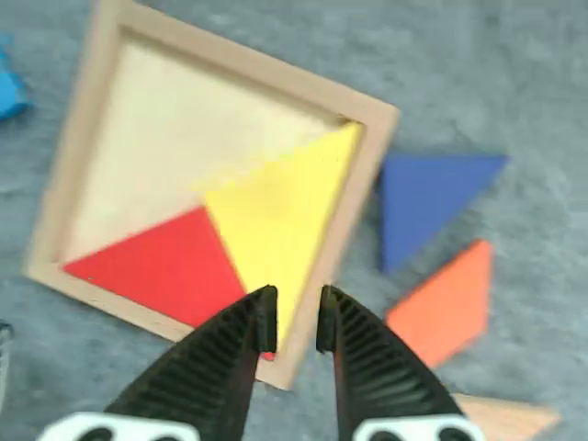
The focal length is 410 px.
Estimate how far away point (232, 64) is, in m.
0.16
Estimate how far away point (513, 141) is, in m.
0.16
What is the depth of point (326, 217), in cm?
16.1
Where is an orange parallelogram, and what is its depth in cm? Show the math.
Position in the image: (446, 303)
Edge pixels: (432, 275), (479, 335)
Span in the image = sqrt((479 - 432)^2 + (335 - 275)^2) = 76 px
Physical span ≈ 2.9 cm
Distance = focal length * physical span / span in the image = 410 * 2.9 / 76 = 15.6 cm
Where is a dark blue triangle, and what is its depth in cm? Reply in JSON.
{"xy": [423, 197], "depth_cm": 15.9}
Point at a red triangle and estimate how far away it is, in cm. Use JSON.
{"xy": [161, 267], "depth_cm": 17.0}
